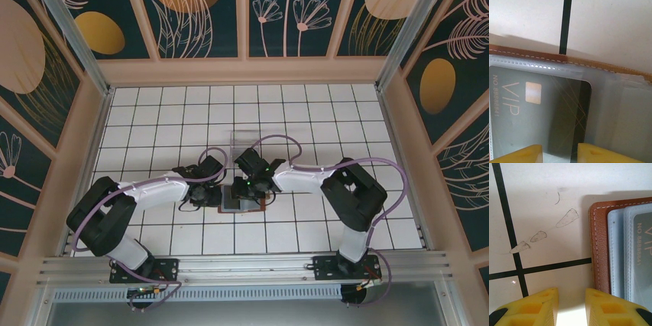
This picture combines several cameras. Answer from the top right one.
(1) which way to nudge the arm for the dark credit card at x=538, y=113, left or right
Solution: Left
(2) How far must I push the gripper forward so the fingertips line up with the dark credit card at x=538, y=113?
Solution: Approximately 11 millimetres
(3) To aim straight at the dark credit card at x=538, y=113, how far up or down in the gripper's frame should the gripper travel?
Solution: Up: 18 millimetres
